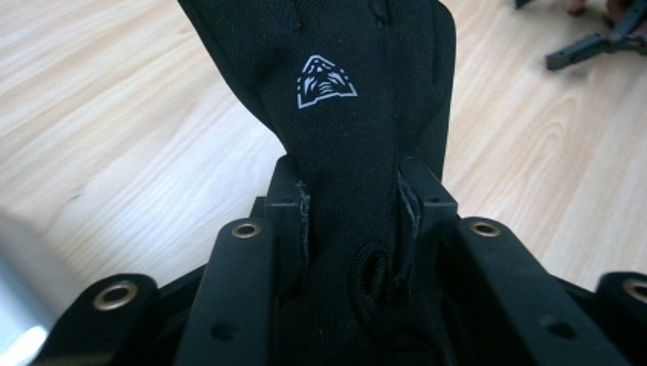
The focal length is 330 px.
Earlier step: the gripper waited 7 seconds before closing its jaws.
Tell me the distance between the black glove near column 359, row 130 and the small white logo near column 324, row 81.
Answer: Approximately 18 mm
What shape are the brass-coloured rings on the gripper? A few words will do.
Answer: Round, like circles
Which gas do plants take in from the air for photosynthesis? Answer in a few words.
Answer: Carbon dioxide
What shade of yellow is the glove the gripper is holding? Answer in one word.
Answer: Black
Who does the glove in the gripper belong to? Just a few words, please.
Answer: Can't tell from the photo
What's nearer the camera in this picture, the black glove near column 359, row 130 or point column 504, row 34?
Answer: The black glove near column 359, row 130
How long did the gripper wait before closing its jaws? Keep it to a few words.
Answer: 7 seconds
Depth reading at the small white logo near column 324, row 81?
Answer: Approximately 96 mm
